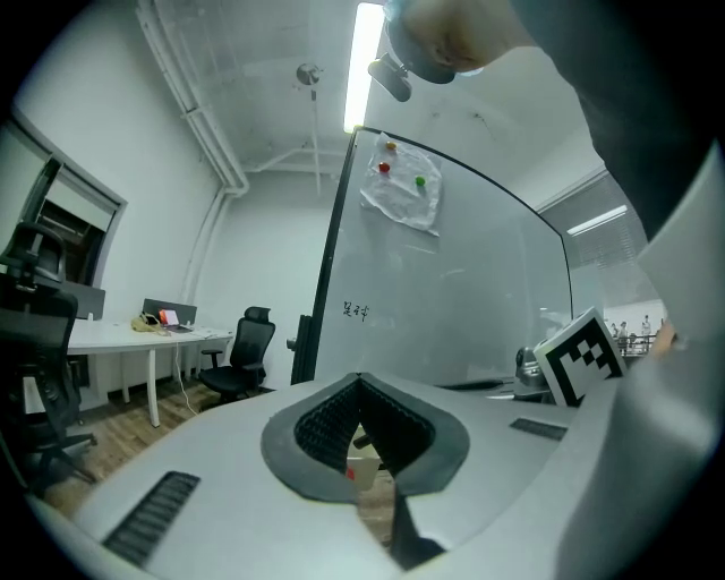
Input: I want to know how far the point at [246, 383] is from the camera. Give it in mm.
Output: 1288 mm
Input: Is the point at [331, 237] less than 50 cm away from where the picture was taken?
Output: yes
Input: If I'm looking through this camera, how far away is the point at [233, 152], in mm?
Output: 1708 mm
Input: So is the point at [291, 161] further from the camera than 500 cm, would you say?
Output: no
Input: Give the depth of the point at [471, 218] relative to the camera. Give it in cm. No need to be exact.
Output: 42 cm
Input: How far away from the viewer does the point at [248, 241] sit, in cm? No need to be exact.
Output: 215 cm
